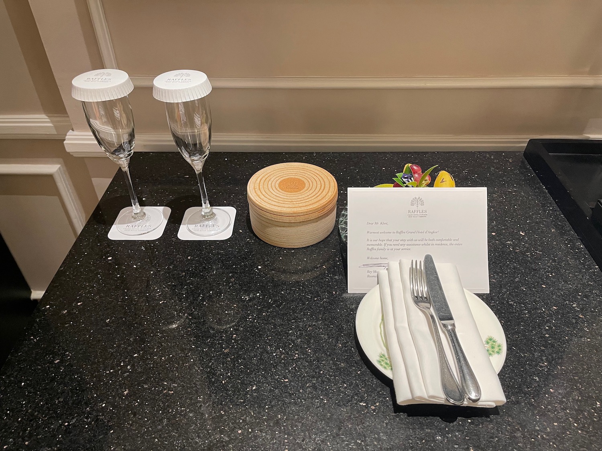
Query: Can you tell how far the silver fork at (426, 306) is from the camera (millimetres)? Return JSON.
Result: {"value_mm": 653}
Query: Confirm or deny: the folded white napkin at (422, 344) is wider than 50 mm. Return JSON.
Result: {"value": true}
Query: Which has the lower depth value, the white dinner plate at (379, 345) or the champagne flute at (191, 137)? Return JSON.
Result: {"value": "white dinner plate"}
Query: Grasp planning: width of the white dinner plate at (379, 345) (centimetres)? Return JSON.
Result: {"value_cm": 17.4}
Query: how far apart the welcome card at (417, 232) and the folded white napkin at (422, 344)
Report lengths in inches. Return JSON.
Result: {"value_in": 6.1}
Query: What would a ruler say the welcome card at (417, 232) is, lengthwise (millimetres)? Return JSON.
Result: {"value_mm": 175}
